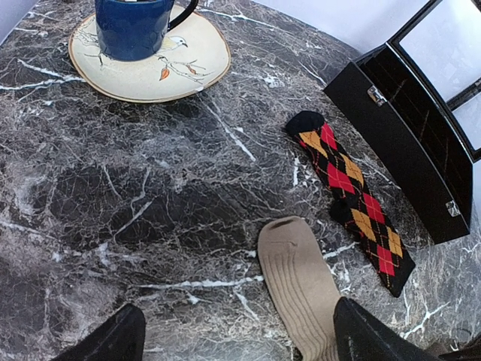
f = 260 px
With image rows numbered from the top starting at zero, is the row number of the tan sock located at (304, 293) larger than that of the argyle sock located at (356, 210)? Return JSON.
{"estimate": "yes"}

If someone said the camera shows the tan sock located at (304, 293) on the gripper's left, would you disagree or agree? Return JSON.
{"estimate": "disagree"}

